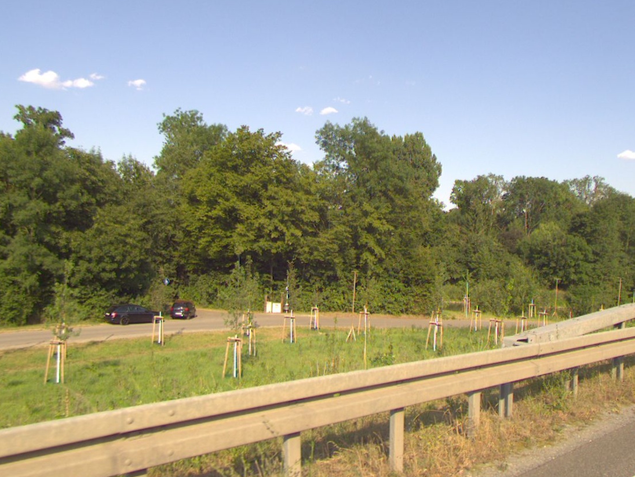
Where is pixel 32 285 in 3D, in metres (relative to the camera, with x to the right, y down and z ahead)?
(-21.17, 3.36, 42.52)

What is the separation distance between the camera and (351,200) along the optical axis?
56.8 meters

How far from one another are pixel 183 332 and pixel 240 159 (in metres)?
18.0

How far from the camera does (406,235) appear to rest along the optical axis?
57824mm

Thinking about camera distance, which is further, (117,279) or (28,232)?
(117,279)

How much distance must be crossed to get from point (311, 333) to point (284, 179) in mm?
19733

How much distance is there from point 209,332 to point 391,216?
25.2m

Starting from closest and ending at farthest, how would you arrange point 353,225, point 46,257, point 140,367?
point 140,367
point 46,257
point 353,225

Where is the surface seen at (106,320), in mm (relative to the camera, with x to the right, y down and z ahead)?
(-16699, 6188, 45181)

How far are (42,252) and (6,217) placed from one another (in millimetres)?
3701

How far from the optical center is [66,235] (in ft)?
140

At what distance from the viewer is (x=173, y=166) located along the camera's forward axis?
60.5 meters

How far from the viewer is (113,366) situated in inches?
1028

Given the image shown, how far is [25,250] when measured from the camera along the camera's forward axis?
40021mm

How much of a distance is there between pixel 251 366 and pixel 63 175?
2580cm

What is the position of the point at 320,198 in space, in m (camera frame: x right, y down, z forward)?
(0.22, -3.72, 55.28)

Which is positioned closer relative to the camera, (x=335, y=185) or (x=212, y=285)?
(x=212, y=285)

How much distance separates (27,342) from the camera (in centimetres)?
3508

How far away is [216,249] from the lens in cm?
5670

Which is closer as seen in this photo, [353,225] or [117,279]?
[117,279]

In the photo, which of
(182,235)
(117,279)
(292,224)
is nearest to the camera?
(117,279)

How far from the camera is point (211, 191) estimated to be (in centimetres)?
5192

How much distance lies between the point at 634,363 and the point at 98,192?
46874mm
